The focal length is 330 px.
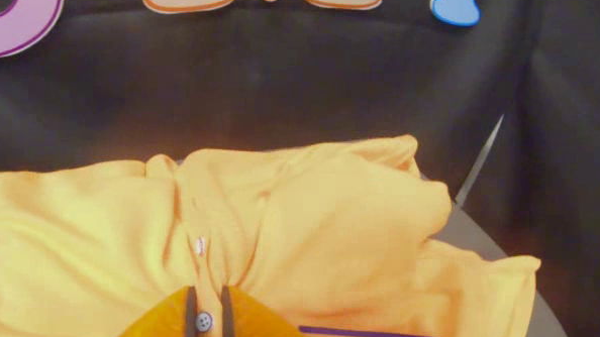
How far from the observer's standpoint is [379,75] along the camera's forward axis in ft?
1.761

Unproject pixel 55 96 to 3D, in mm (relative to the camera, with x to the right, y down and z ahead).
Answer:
(-342, -123, 367)

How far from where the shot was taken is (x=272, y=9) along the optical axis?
1.316 feet

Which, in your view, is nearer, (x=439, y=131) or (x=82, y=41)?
(x=82, y=41)

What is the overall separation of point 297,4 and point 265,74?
12.8 cm

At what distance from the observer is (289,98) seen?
1.665ft

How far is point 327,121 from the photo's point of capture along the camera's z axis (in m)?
0.563

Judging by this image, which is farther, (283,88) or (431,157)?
(431,157)

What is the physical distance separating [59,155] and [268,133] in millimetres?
350

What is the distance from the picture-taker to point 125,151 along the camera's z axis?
0.470 metres

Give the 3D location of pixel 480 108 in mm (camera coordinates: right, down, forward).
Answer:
(446, -158, 704)

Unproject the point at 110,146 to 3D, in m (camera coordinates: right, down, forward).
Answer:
(-0.292, -0.040, 0.454)

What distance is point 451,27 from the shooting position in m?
0.527

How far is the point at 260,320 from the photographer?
0.116 m

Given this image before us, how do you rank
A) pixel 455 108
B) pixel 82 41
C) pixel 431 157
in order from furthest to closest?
pixel 431 157, pixel 455 108, pixel 82 41

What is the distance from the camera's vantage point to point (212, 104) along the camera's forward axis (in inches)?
18.52

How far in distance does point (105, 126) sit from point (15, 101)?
154mm

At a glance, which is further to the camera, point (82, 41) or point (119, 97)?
point (119, 97)

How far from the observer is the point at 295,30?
0.434m

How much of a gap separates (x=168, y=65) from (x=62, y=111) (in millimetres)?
181

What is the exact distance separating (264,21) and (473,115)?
0.558 metres

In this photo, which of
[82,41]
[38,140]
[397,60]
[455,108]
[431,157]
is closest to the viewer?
[82,41]

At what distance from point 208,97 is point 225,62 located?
67mm
